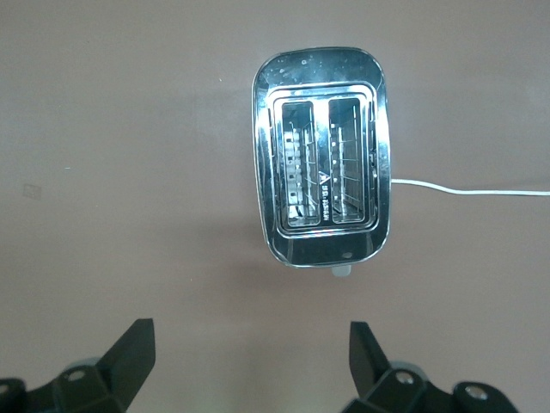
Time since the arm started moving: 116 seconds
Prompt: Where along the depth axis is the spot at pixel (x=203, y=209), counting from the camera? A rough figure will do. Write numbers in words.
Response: Twenty-two inches

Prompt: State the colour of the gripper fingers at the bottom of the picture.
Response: The gripper fingers are black.

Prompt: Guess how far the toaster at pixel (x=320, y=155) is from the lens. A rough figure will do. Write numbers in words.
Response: Fifteen inches

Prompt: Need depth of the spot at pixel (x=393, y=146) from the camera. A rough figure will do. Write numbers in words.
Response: Twenty-two inches

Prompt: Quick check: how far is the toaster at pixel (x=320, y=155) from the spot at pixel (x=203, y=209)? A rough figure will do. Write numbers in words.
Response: Ten inches

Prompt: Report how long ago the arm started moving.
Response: 116 seconds

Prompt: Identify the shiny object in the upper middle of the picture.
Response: It is a two-slot toaster.

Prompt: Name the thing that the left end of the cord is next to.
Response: The toaster

